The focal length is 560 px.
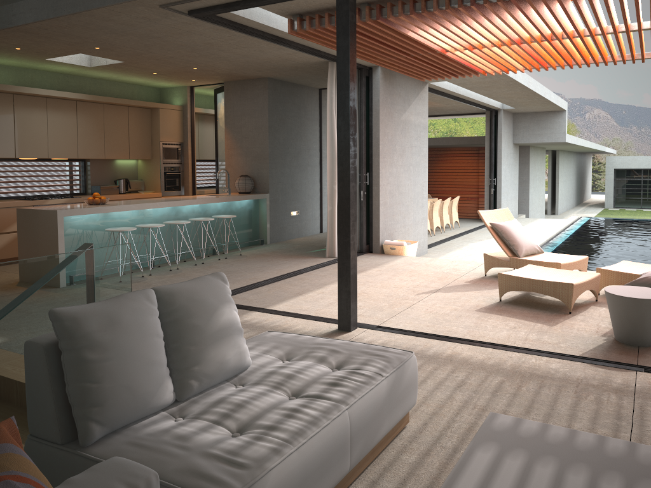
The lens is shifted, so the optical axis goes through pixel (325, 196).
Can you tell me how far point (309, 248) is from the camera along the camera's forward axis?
9417 millimetres

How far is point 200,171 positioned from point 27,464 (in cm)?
1165

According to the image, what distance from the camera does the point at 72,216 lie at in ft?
22.3

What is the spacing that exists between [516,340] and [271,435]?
3.02m

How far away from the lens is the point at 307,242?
10203mm

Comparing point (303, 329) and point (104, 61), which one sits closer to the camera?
point (303, 329)

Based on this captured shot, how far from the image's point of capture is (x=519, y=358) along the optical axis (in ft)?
13.2

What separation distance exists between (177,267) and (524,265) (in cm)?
447

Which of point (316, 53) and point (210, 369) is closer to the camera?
point (210, 369)

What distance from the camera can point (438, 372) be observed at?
3.78 meters

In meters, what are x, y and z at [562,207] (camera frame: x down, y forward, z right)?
(0.51, 26.85, 11.32)

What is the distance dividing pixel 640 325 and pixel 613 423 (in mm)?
1564

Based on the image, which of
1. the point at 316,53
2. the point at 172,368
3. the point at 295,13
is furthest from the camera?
the point at 316,53

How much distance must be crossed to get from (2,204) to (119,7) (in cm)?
405

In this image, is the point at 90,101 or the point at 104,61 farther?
the point at 90,101

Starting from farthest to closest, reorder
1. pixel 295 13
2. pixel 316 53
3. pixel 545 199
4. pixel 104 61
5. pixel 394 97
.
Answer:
pixel 545 199 → pixel 394 97 → pixel 104 61 → pixel 316 53 → pixel 295 13

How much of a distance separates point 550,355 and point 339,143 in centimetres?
227

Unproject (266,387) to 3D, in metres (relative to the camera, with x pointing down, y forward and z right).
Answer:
(0.86, 2.54, -0.27)

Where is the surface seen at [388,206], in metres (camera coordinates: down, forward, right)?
(0.16, 9.22, 1.04)

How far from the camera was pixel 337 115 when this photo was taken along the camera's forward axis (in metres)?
4.66

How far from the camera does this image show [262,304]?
573 centimetres

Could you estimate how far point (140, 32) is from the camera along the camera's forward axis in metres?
6.53

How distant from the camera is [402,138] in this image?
9641 mm
